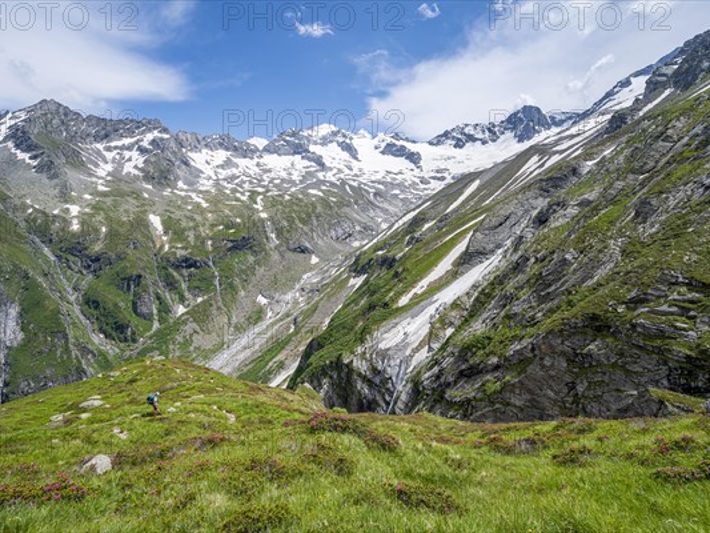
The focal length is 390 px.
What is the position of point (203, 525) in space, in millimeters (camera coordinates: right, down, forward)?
(-2526, 4312, 6496)

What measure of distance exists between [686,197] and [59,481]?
53.3m

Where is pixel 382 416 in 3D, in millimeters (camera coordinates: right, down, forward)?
(2278, 12258, 31990)

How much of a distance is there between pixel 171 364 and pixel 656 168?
78.2 meters

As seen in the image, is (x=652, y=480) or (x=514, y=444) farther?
(x=514, y=444)

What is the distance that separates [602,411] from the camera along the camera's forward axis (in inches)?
1177

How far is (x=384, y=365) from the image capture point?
7014 cm

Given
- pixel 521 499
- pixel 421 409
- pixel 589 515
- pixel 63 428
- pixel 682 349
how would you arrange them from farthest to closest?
pixel 421 409, pixel 682 349, pixel 63 428, pixel 521 499, pixel 589 515

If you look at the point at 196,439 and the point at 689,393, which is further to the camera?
the point at 689,393

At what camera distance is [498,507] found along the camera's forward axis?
22.8 feet

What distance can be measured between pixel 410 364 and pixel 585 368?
3492 centimetres

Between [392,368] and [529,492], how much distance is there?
61.0 m

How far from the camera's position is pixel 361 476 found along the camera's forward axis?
8.68m

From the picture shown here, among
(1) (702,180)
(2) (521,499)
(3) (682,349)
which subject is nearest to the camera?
(2) (521,499)

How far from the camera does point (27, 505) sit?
725cm

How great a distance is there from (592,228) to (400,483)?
2059 inches

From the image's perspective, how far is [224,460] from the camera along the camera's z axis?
10424mm

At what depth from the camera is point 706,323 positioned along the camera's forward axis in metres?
27.0

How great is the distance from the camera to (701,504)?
20.5 ft

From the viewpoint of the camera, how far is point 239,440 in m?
13.9

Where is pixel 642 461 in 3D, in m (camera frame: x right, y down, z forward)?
(7.04, 4.78, 9.62)

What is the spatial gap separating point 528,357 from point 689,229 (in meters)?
18.1

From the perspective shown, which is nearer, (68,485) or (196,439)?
(68,485)
